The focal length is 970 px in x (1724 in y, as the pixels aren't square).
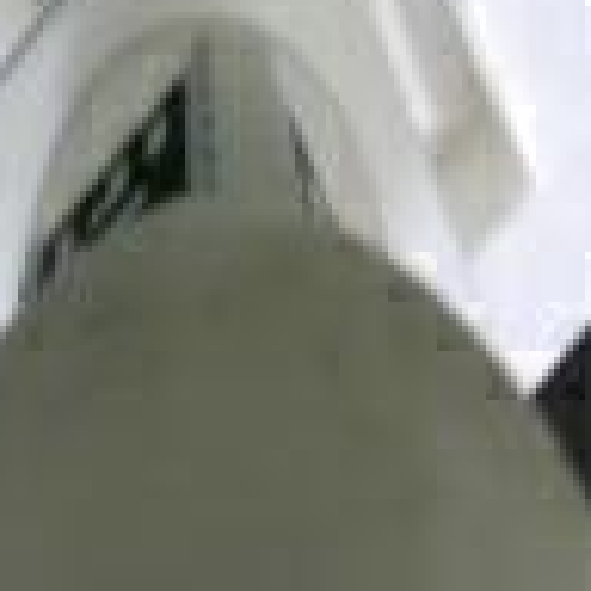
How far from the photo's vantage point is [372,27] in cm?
12.6

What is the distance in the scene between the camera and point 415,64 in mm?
182

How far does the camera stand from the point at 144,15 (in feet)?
0.386

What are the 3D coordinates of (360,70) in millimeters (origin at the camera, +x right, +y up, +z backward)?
(8, 16, -126)

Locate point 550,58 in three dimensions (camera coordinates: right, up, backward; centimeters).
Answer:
(4.2, 2.3, -17.0)

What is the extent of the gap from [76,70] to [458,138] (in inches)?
3.62

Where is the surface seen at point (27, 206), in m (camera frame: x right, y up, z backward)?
(-0.034, 0.006, -0.121)

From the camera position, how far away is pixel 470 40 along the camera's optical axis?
175 mm

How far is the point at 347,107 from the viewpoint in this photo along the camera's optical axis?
0.417 feet

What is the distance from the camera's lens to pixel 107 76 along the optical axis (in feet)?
0.383

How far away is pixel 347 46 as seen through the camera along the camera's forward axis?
125mm

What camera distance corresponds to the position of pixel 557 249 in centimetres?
18.0

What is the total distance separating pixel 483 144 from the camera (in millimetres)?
186
